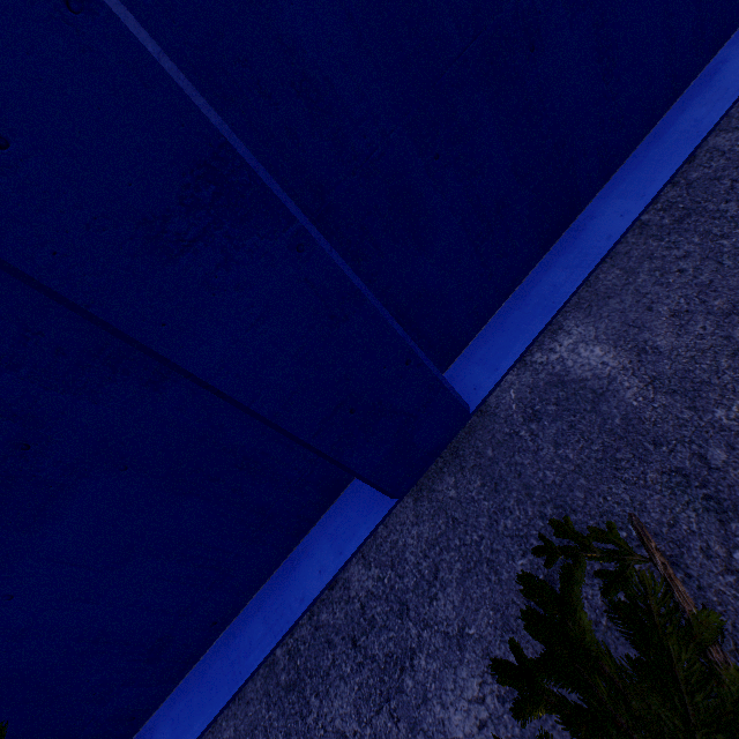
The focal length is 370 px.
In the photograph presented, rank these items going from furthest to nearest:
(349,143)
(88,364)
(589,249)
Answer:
1. (589,249)
2. (349,143)
3. (88,364)

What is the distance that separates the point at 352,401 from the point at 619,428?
68.1 inches

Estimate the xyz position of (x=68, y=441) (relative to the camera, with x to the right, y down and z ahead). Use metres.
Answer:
(-1.71, 0.41, 2.11)

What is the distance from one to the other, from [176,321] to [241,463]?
4.56 feet

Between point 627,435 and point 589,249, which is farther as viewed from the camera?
point 589,249

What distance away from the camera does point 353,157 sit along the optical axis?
2283 mm

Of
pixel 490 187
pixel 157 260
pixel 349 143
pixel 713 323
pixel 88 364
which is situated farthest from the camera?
pixel 490 187

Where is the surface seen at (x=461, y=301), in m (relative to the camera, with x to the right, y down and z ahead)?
(0.79, -0.58, 3.20)

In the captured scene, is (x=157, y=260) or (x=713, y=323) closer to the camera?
(x=157, y=260)

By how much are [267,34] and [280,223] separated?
996mm

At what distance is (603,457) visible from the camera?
2348mm

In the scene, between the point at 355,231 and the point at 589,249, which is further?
the point at 589,249

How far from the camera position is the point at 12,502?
2082mm

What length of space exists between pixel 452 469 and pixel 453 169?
2246 mm

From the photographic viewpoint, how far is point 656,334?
257cm

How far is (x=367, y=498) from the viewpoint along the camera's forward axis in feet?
10.5

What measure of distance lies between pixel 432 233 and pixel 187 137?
179cm

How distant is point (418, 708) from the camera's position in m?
2.20

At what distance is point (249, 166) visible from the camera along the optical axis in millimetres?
1594

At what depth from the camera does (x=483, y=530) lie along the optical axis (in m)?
2.53

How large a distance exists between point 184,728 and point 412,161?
186 inches

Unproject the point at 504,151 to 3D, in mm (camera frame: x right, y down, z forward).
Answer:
(1026, -1660, 2818)

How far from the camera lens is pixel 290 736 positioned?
8.34ft
